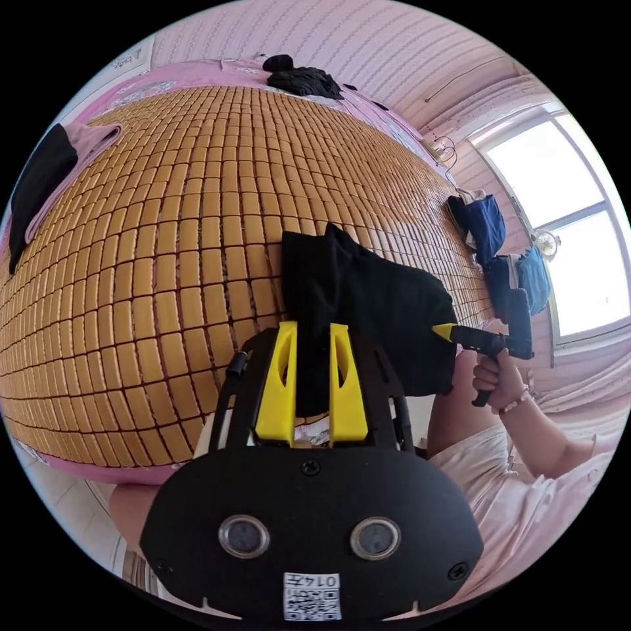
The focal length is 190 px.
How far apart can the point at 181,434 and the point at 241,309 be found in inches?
5.12

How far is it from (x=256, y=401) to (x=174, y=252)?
0.551 feet

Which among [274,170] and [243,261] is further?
[274,170]

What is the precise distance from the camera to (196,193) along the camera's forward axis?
0.516 feet

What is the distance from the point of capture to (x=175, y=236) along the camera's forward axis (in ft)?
0.47

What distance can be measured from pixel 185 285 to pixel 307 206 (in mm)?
180

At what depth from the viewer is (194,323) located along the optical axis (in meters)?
0.14

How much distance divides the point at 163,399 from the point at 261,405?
126mm

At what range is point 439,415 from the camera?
1.128ft

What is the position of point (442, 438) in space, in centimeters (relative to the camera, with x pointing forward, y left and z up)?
(28.1, -25.7, -24.0)

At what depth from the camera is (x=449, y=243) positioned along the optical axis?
44.1 centimetres

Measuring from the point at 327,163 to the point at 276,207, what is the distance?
0.19 metres

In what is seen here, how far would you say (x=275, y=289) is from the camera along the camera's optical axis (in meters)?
0.18

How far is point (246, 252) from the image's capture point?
175 mm

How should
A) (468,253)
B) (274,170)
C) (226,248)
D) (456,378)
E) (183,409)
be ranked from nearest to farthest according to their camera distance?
(183,409) → (226,248) → (274,170) → (456,378) → (468,253)

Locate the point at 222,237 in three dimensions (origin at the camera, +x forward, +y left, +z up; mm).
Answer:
(165, 98, 86)

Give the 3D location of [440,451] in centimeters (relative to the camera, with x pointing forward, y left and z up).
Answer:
(26.2, -24.3, -25.7)

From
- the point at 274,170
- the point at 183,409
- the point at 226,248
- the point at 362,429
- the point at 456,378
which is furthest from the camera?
the point at 456,378

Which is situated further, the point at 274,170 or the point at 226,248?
the point at 274,170

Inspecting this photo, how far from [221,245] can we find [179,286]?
59mm

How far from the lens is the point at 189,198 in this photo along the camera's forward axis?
0.15 meters

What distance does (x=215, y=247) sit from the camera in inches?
6.34
